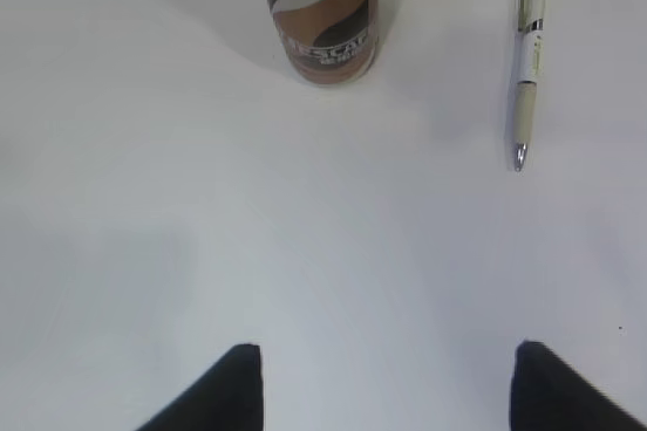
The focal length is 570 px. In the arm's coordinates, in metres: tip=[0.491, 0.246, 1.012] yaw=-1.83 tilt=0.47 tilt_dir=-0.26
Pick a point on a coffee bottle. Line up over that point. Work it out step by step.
Coffee bottle: at (324, 11)
Going straight down, the gripper lands at: (381, 322)
Offset right in the image: about -0.028 m
Offset up in the image: about 0.150 m
Image right, in the arm's axes = (cos(yaw), sin(yaw)) = (cos(-1.83), sin(-1.83)) = (-0.256, -0.967)
Image up, in the arm's axes = (-sin(yaw), cos(yaw)) = (0.967, -0.256)
Move = offset right * image right + offset up * image up = -0.028 * (-0.256, -0.967) + 0.150 * (0.967, -0.256) = (0.152, -0.011) m
New position = tip + move = (0.491, 0.246) + (0.152, -0.011) = (0.643, 0.235) m
Distance to move = sqrt(0.152^2 + (-0.011)^2) = 0.152 m
Lined up already (within 0.02 m)? 0.152 >= 0.02, so no
